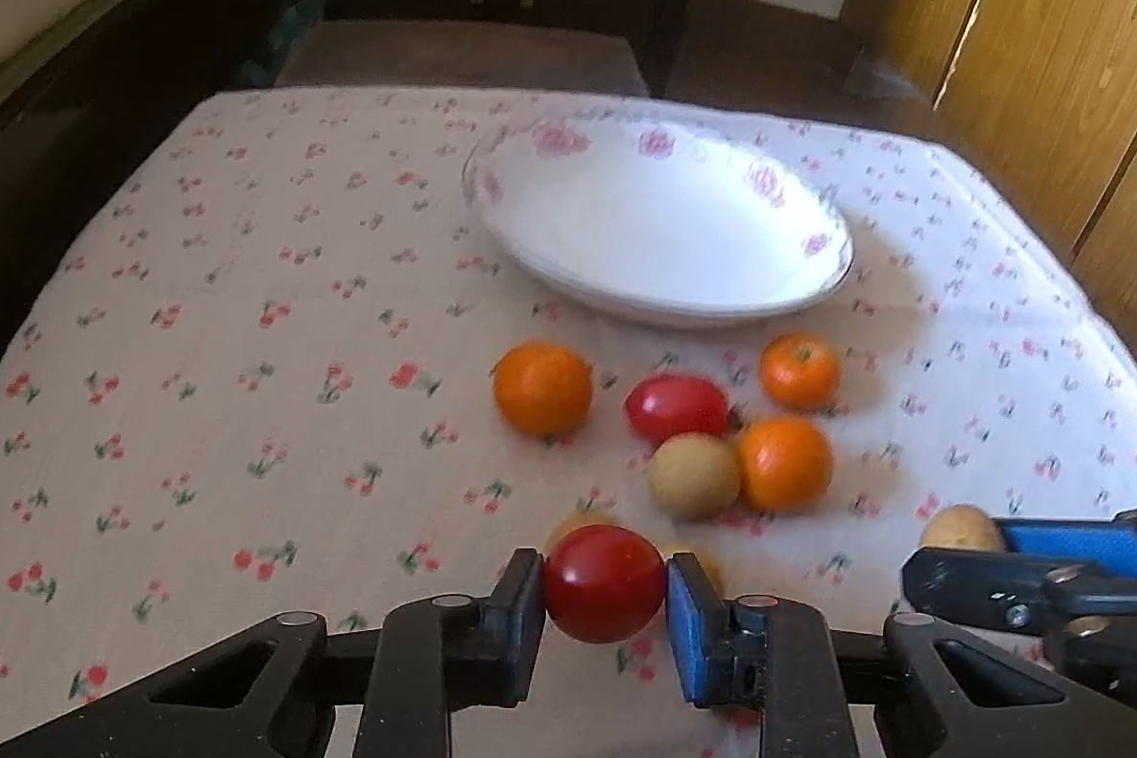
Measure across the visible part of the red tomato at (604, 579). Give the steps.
Actual span ~ 2.7 cm
Opposite edges: (599, 643), (609, 517)
Span in the image = sqrt((609 - 599)**2 + (643 - 517)**2) = 126 px
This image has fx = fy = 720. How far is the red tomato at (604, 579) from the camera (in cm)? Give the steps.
Depth = focal length * actual span / span in the image = 720 * 2.7 / 126 = 15.4 cm
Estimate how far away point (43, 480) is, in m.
0.19
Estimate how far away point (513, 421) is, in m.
0.24
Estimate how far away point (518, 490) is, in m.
0.24
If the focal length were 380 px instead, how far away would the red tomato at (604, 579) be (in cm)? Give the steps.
Depth = focal length * actual span / span in the image = 380 * 2.7 / 126 = 8.1 cm
